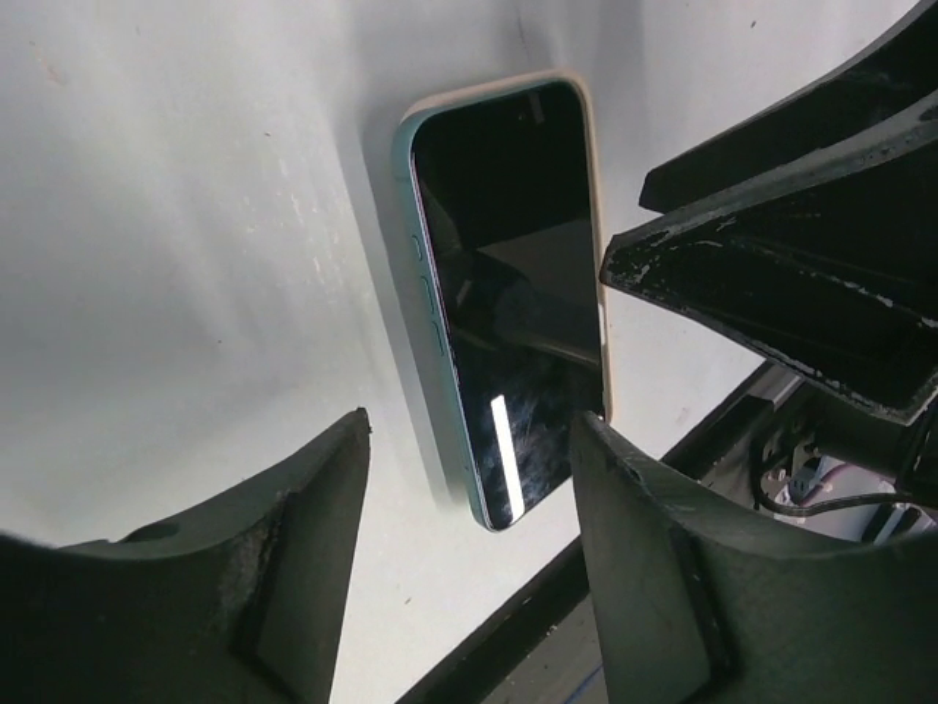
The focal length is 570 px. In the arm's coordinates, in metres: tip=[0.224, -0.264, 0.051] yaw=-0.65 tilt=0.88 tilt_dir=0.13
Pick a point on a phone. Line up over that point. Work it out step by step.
Phone: pixel (496, 157)
Spot straight below the gripper: (377, 381)
Gap right in the picture ~ 0.038 m
Gap up in the picture ~ 0.068 m
Picture right, in the arm's axes = (cos(yaw), sin(yaw)) = (cos(-0.65), sin(-0.65)) = (0.796, -0.605)
Picture up, in the arm's axes = (-sin(yaw), cos(yaw)) = (0.605, 0.796)
Move = gap right * picture right + gap up * picture up = 0.038 * (0.796, -0.605) + 0.068 * (0.605, 0.796) = (0.071, 0.031) m
Target = tip + move = (0.224, -0.264) + (0.071, 0.031) = (0.295, -0.233) m
Length of the move = sqrt(0.071**2 + 0.031**2) = 0.077 m
Already lined up (within 0.02 m)? 0.077 >= 0.02, so no
